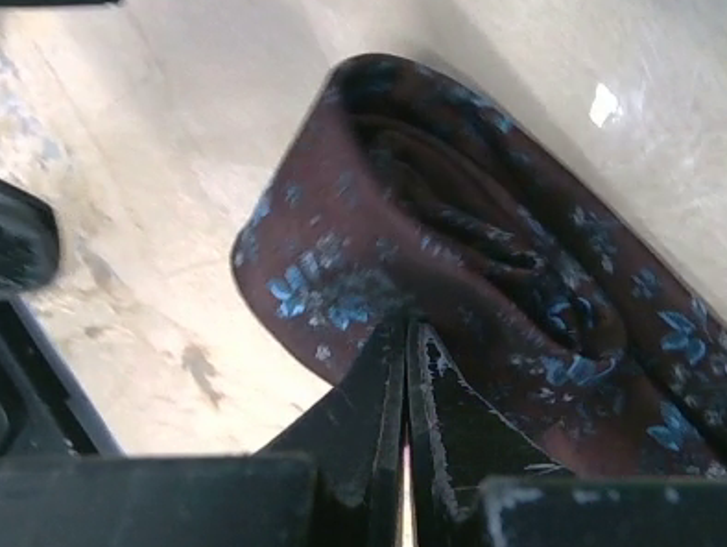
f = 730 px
the roll near (473, 230) depth from viewpoint = 5.6 inches.
the spot at pixel (323, 8) depth from viewpoint = 7.1 inches.
the spot at pixel (349, 119) depth from viewpoint = 5.4 inches.
the spot at pixel (296, 28) depth from viewpoint = 7.3 inches.
the spot at pixel (713, 307) depth from viewpoint = 5.6 inches.
the spot at pixel (578, 364) depth from viewpoint = 5.4 inches.
